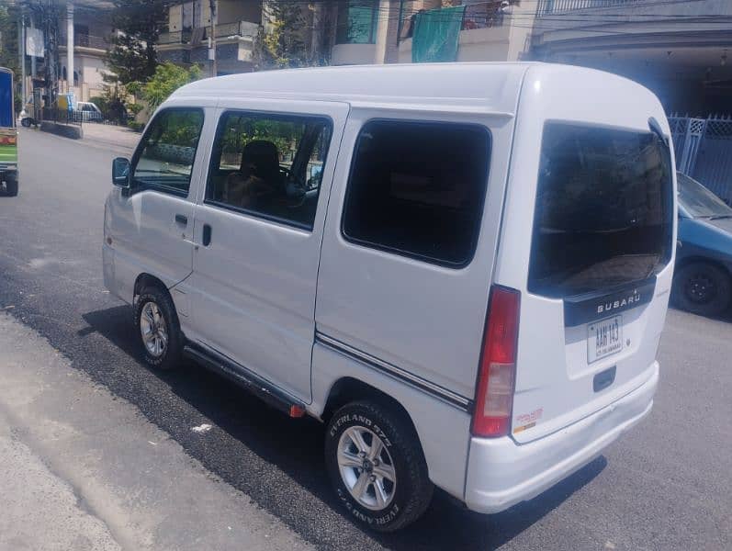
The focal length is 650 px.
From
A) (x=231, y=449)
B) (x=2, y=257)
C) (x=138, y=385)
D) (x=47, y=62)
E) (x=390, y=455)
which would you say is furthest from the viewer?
(x=47, y=62)

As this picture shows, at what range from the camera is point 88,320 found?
605 cm

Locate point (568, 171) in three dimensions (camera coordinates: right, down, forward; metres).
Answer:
(0.86, -0.44, 2.78)

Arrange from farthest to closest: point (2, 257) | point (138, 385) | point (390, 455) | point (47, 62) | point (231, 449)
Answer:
point (47, 62) → point (2, 257) → point (138, 385) → point (231, 449) → point (390, 455)

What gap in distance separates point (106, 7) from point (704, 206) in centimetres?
4841

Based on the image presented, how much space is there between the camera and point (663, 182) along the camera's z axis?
345 cm

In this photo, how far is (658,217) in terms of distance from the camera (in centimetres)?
343

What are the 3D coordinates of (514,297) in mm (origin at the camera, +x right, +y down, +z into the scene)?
(584, 88, 2561)

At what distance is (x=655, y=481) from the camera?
12.7 ft

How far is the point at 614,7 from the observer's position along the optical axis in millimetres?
15438

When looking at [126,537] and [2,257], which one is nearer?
[126,537]

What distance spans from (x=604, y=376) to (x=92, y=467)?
9.21 feet

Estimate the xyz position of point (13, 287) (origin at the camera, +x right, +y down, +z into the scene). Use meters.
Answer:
(-3.75, 0.13, 6.94)

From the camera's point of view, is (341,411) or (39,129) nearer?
(341,411)

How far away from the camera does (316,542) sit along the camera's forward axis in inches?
123

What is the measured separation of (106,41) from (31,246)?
1864 inches

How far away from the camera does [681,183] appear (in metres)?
8.39

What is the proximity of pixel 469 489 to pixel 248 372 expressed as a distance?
5.69 feet

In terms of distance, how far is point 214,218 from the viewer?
4.07 metres

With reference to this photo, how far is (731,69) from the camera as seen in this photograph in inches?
633

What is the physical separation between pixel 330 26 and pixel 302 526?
26.5m

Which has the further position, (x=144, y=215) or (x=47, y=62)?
(x=47, y=62)

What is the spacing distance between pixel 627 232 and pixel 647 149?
46 centimetres
